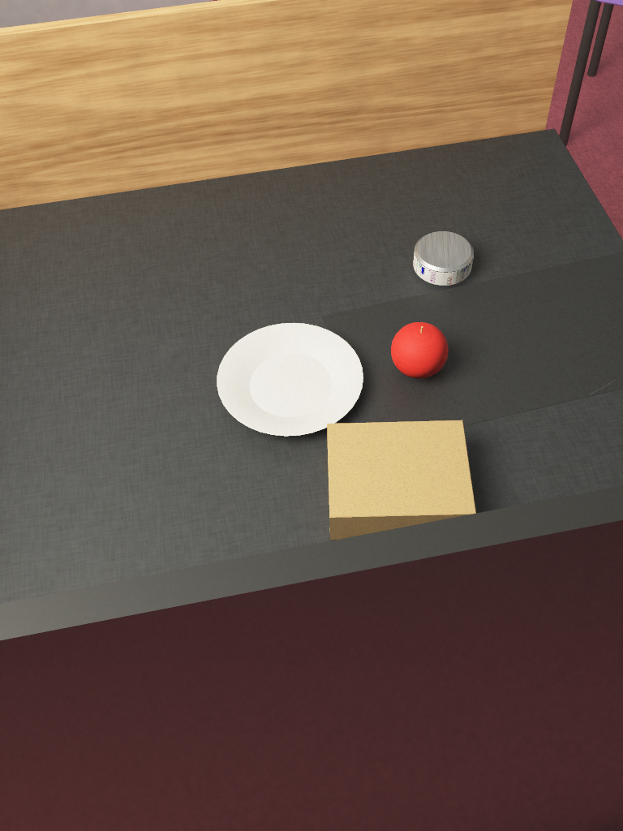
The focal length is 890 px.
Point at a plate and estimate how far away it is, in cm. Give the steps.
Location: (290, 379)
Endpoints: (217, 379), (363, 379)
Span in pixels = 363 - 217 = 146 px
True span ~ 18.9 cm
Distance from the camera = focal length * true span / span in pixels = 890 * 18.9 / 146 = 115.2 cm
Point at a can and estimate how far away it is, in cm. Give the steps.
Location: (443, 258)
Endpoints: (414, 258), (472, 258)
Span in pixels = 472 - 414 = 58 px
True span ~ 8.2 cm
Distance from the camera = focal length * true span / span in pixels = 890 * 8.2 / 58 = 125.8 cm
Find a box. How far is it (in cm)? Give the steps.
Location: (396, 475)
Endpoints: (328, 481), (469, 474)
Span in pixels = sqrt((469 - 328)**2 + (481 - 474)**2) = 141 px
True span ~ 16.2 cm
Distance from the camera = focal length * true span / span in pixels = 890 * 16.2 / 141 = 102.3 cm
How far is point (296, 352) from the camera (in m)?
1.204
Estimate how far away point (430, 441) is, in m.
1.053
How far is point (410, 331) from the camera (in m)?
1.139
